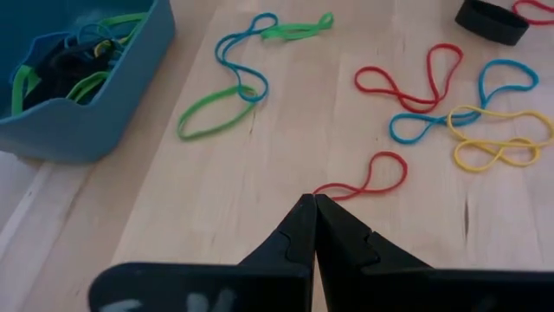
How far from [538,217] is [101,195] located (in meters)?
0.317

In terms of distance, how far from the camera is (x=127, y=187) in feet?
0.720

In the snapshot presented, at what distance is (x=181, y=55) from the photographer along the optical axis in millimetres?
283

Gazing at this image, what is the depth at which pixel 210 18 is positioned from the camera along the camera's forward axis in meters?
0.308

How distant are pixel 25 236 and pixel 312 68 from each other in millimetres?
270

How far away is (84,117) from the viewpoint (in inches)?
7.71

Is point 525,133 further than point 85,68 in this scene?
No

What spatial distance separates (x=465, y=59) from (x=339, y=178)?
17.3cm

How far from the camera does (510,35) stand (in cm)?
25.1

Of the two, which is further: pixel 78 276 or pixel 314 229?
pixel 78 276

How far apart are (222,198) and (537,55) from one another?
30.9 centimetres

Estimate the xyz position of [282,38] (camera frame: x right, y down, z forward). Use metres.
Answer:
(0.003, -0.123, 0.286)

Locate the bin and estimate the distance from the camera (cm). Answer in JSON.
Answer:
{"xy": [78, 87], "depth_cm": 24.7}

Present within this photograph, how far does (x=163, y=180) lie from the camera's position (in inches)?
8.66

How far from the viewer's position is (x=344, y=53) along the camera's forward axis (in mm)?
271

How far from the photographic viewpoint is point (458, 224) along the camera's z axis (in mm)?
190

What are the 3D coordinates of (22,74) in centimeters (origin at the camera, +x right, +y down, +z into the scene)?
(-22.7, -7.5, 24.5)

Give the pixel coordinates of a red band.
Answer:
(380,173)

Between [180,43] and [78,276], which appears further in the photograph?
[180,43]
